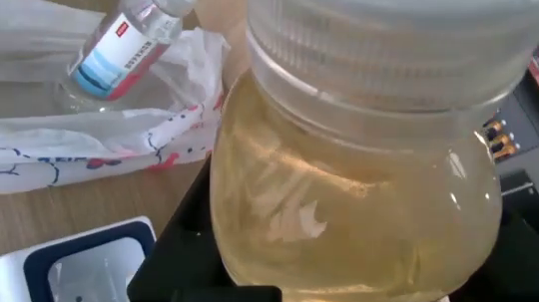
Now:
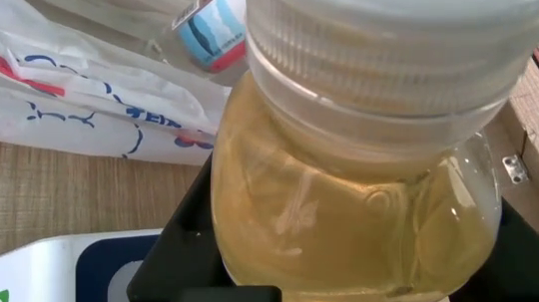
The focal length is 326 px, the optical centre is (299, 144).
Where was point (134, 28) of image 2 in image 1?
[39, 75]
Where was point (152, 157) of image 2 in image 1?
[75, 180]
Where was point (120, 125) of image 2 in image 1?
[39, 167]
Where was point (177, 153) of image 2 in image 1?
[94, 173]
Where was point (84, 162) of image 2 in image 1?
[22, 195]
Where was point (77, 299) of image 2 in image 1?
[28, 286]
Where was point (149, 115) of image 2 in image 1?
[57, 158]
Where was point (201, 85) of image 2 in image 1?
[97, 121]
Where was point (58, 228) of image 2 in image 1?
[13, 244]
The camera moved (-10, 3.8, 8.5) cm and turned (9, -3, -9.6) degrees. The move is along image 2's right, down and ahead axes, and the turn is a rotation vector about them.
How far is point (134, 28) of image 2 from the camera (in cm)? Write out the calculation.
Same point in image 1: (39, 75)
Lens distortion: small
With the camera's turn undone = (39, 75) rotated by (-9, 3, 9.6) degrees = (83, 91)
Parallax in y = 91 - 28 = 63 px
Pixels from centre = 91 - 144 = -53 px
Depth = (focal length * move down - pixels from centre * move ahead) / parallax = (326 * 3.8 - (-53) * 8.5) / 63 = (1238.8 - (-450.5)) / 63 = 1689.3 / 63 = 26.8 cm
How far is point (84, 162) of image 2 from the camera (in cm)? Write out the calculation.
Same point in image 1: (22, 195)
Lens distortion: small
With the camera's turn undone = (22, 195) rotated by (-9, 3, 9.6) degrees = (35, 200)
Parallax in x = 35 - 84 = -49 px
Pixels from centre = 35 - 299 = -264 px
Depth = (focal length * move right - pixels from centre * move ahead) / parallax = (326 * (-10) - (-264) * 8.5) / (-49) = (-3260 - (-2244)) / (-49) = -1016 / (-49) = 20.7 cm
